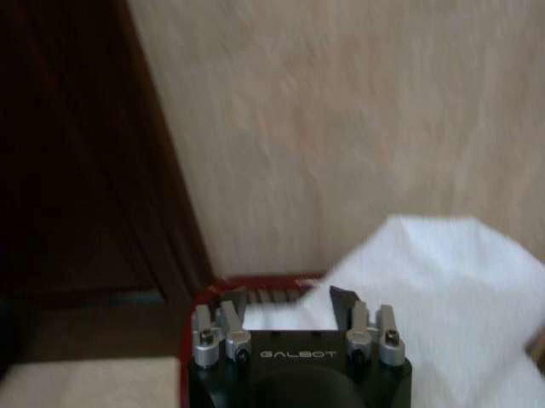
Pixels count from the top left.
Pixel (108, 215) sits 48.3 cm from the camera.
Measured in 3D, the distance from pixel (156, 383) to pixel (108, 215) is 38.2 cm.
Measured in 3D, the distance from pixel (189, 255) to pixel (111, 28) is 20.6 cm.
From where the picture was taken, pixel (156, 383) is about 68.5 cm away.
